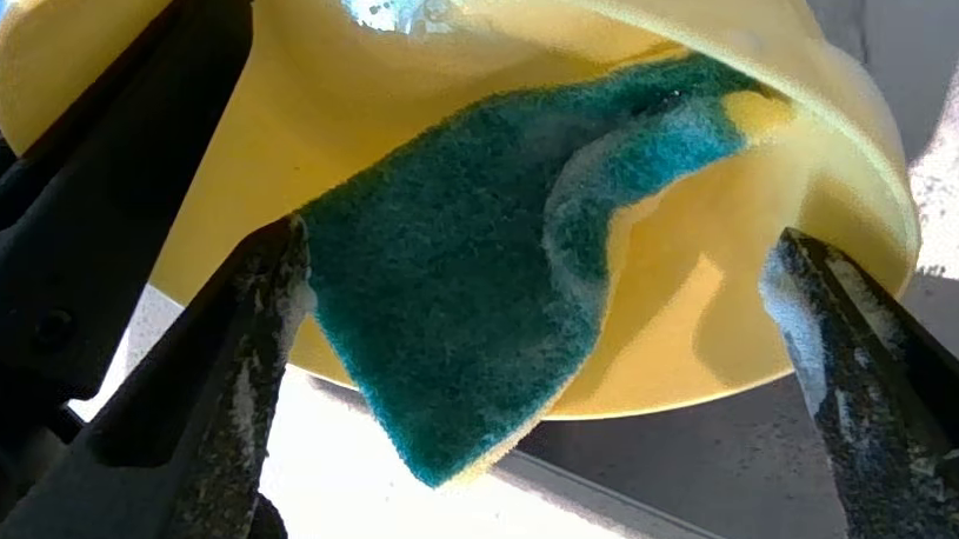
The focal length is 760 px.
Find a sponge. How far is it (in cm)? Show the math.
Location: (458, 237)
Edges: (345, 367), (734, 125)
Size in pixels = sqrt((734 - 345)**2 + (367 - 125)**2) = 458 px
Actual size ~ 7.3 cm
Depth = focal length * actual size / size in pixels = 760 * 7.3 / 458 = 12.1 cm
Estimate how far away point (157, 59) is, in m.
0.108
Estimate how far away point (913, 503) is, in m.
0.075
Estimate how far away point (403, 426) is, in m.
0.130
